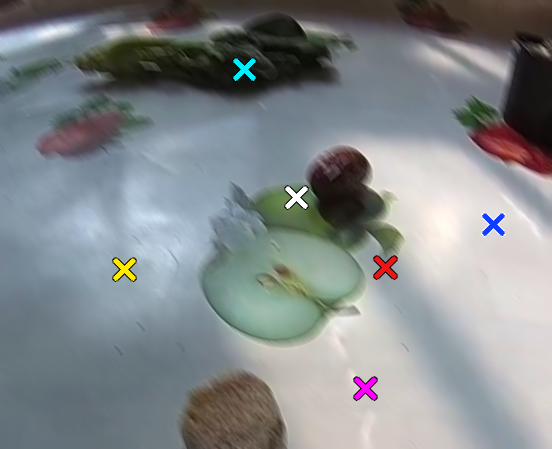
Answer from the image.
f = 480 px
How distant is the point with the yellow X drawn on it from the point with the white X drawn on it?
8.2 cm.
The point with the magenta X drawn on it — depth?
13.9 cm.
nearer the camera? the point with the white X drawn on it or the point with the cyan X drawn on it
The point with the white X drawn on it.
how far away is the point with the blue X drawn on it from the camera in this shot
20.2 cm.
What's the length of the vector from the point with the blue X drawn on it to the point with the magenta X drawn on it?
10.9 cm.
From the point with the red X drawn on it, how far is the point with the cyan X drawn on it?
18.9 cm.
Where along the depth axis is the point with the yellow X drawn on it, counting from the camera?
18.2 cm.
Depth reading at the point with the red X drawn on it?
18.0 cm.
